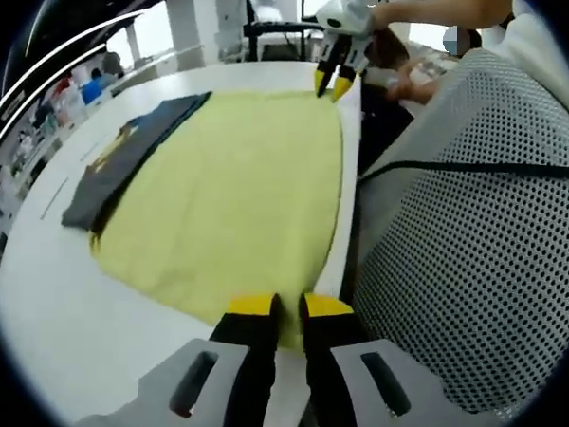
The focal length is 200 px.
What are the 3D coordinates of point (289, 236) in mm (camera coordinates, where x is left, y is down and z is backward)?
(-4, 17, -150)

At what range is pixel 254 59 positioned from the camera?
0.679m

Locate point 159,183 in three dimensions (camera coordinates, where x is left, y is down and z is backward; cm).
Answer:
(14.1, -3.3, -19.5)

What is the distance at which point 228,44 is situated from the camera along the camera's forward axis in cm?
228.6

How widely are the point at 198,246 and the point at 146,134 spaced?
0.253 meters

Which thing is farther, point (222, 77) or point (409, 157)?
point (222, 77)

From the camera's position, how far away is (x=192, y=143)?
233mm

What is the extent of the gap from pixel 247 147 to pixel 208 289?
15.8 centimetres

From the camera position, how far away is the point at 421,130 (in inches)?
4.71

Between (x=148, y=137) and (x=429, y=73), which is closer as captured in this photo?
(x=148, y=137)

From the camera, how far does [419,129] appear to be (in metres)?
0.121

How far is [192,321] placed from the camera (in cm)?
11.7

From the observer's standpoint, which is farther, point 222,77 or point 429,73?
point 429,73

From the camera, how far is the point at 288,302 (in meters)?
0.121

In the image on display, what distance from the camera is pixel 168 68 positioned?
1978mm

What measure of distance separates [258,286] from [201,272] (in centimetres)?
4.5

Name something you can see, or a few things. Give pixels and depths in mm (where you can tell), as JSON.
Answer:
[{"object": "white worktop", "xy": [62, 307]}, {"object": "dark folded garment", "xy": [128, 157], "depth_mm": 227}, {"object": "yellow garment", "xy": [232, 200], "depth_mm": 175}, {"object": "black cable", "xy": [468, 169]}]
